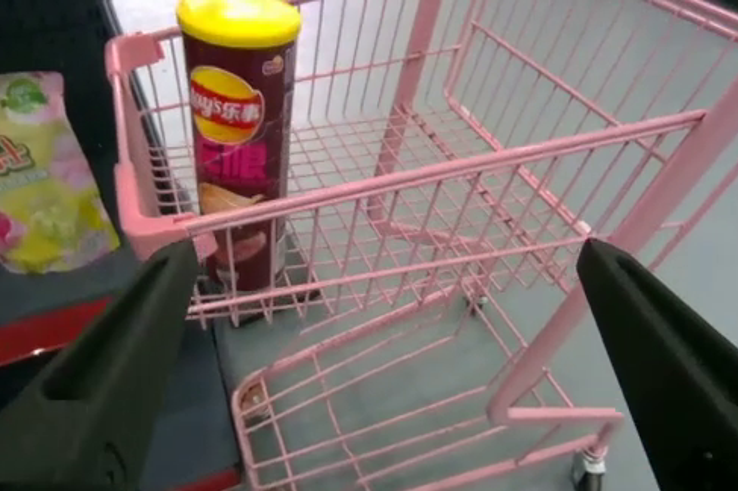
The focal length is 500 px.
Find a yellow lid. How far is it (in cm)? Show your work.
Position in the image: (232, 23)
Endpoints: (181, 24), (299, 24)
Size in the image = 299 - 181 = 118 px
Real size ≈ 6.3 cm
Depth = focal length * real size / size in the image = 500 * 6.3 / 118 = 26.7 cm
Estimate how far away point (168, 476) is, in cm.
80.3
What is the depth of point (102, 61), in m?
0.64
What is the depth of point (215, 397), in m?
0.88
